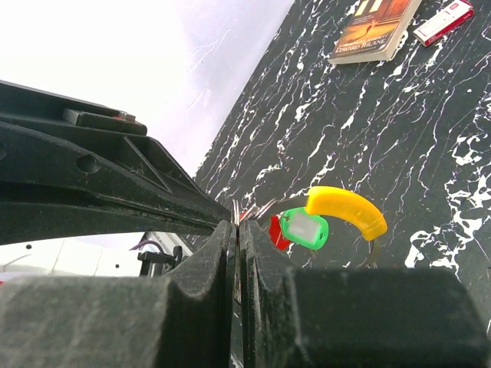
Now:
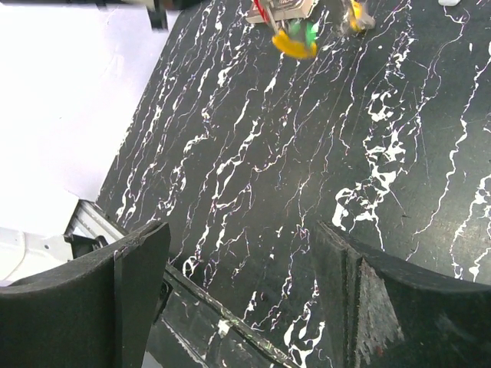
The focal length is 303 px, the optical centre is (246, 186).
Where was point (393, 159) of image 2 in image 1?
[480, 205]
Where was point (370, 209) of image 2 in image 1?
[449, 256]
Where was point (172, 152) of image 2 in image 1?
[245, 178]
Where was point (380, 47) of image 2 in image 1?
[469, 90]
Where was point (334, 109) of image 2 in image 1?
[414, 149]
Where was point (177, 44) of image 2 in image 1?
[259, 80]
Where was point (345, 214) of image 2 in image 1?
[420, 257]
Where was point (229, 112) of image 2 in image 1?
[304, 145]
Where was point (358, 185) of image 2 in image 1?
[437, 229]
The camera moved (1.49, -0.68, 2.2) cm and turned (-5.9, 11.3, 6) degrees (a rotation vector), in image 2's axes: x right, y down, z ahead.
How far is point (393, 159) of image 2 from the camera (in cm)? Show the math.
Same point in image 1: (480, 205)
Lens distortion: small
Corrected for the turn = (480, 205) rotated by (5.9, -11.3, -6) degrees = (396, 154)
Parallax in y = 154 - 159 = -5 px, too small to triangulate
Depth by eye ≈ 34.9 cm
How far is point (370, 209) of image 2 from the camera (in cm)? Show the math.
Same point in image 1: (449, 256)
Lens distortion: small
Corrected for the turn = (449, 256) rotated by (5.9, -11.3, -6) degrees = (373, 202)
Parallax in y = 202 - 209 = -7 px, too small to triangulate
Depth by eye ≈ 34.8 cm
